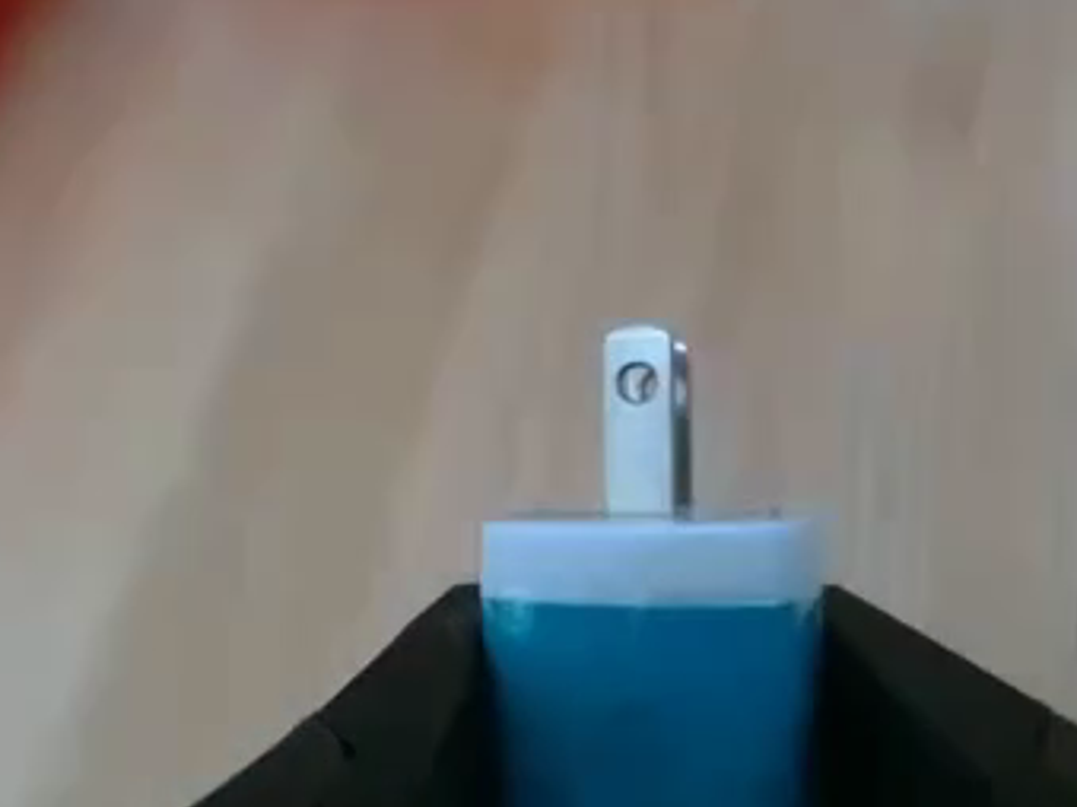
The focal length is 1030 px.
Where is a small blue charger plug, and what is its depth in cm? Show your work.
Location: (652, 767)
Edge pixels: (483, 632), (817, 637)
Size in pixels = √((817 - 483)² + (637 - 632)²) = 334 px
True size ≈ 2.9 cm
Distance from the camera = focal length · true size / size in pixels = 1030 · 2.9 / 334 = 8.9 cm
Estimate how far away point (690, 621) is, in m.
0.086
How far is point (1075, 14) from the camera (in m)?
0.208
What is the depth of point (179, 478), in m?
0.199
